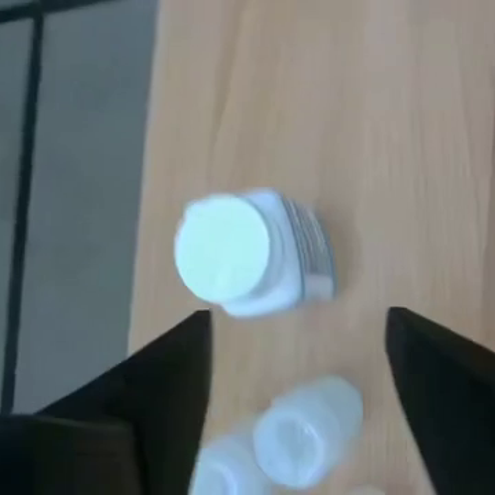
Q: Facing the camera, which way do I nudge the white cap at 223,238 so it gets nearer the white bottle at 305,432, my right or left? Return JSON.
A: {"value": "left"}
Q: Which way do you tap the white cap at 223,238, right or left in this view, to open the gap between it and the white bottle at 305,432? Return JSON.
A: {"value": "left"}
